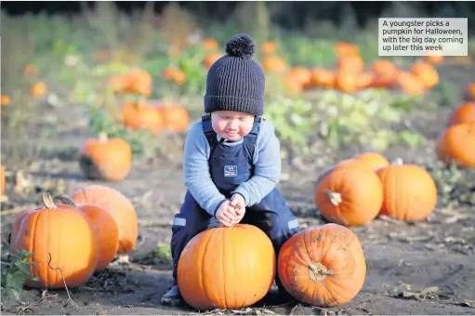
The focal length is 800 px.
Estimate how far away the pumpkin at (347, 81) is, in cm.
1110.9
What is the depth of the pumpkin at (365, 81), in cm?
1144.5
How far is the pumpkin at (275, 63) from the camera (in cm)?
1158.6
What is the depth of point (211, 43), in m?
12.664
